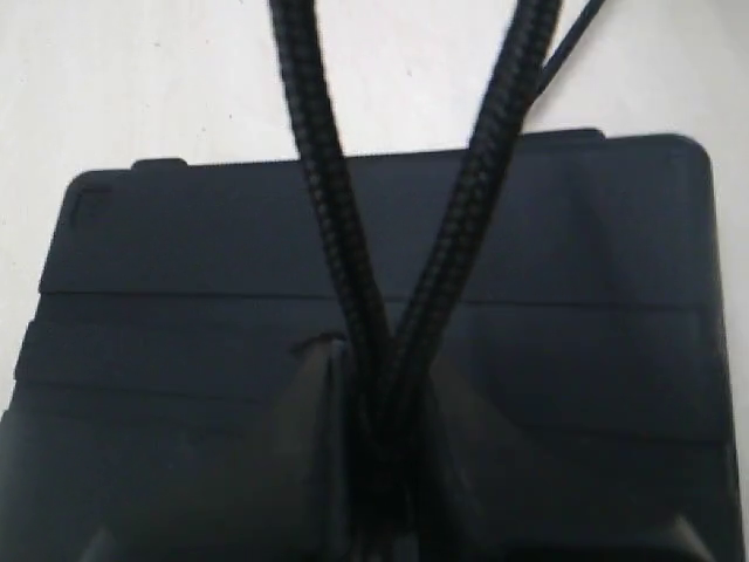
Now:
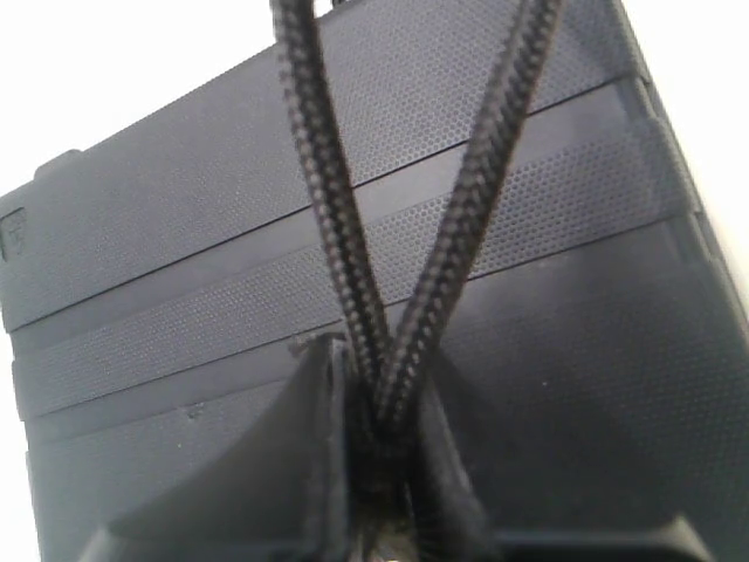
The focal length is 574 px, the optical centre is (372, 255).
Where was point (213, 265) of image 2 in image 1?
[272, 314]
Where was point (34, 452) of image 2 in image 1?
[17, 415]
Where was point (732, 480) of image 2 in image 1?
out of view
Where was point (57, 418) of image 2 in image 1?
[55, 392]
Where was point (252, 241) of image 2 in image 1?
[317, 308]
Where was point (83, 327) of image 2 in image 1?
[120, 318]
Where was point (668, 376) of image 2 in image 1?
out of view
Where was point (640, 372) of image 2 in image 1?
out of view
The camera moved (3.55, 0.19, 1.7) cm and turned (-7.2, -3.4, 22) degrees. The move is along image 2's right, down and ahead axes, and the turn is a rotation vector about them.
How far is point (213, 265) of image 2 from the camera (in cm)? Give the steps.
In image 1: (272, 314)
Lens distortion: small
Without the rotation = (272, 314) rotated by (7.2, 3.4, -22) degrees = (322, 269)
Disparity in x = 322 - 213 = 109 px
Pixels from centre = 322 - 372 = -50 px
Depth = (focal length * move right - pixels from centre * move ahead) / disparity = (574 * 3.55 - (-50) * 1.7) / 109 = (2037.7 - (-85)) / 109 = 2122.7 / 109 = 19.5 cm
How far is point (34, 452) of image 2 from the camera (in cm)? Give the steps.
In image 1: (17, 415)
Lens distortion: small
Without the rotation = (17, 415) rotated by (7.2, 3.4, -22) degrees = (140, 443)
Disparity in x = 140 - 34 = 106 px
Pixels from centre = 140 - 372 = -232 px
Depth = (focal length * move right - pixels from centre * move ahead) / disparity = (574 * 3.55 - (-232) * 1.7) / 106 = (2037.7 - (-394.4)) / 106 = 2432.1 / 106 = 22.9 cm
